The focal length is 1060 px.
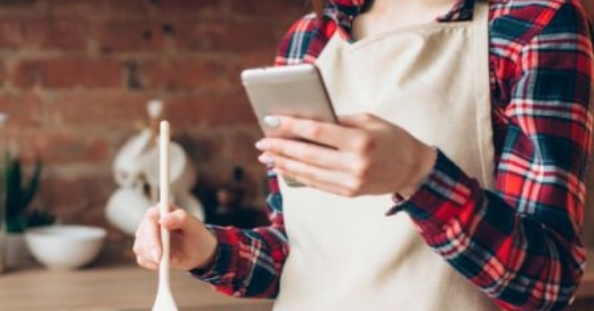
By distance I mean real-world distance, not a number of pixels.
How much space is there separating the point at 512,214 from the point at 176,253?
435mm

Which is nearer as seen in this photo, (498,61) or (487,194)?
(487,194)

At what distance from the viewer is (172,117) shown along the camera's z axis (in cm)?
270

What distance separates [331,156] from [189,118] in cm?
170

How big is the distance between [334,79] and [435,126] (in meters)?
0.21

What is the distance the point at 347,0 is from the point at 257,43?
47.1 inches

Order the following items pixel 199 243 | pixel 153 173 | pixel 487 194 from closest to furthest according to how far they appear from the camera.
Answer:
1. pixel 487 194
2. pixel 199 243
3. pixel 153 173

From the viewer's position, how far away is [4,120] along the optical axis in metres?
2.37

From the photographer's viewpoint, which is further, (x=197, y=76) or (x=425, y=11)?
(x=197, y=76)

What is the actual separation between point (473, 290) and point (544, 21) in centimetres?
35

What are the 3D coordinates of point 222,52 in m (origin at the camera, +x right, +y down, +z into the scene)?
(-0.19, -0.27, 2.75)

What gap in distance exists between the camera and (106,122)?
104 inches

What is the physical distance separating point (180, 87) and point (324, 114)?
5.57ft

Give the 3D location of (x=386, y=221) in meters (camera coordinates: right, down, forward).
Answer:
(0.12, 0.09, 1.44)

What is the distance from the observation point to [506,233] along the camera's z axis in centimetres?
117

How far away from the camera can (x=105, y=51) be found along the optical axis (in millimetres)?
2610

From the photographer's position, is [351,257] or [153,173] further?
[153,173]

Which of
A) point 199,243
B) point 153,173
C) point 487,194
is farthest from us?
point 153,173

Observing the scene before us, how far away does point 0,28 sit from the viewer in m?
2.49

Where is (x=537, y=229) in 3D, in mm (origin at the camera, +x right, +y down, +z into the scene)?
(267, 81, 1221)

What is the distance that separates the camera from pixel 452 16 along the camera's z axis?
1451 millimetres

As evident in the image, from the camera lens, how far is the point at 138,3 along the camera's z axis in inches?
104

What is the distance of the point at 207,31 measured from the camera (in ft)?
8.94
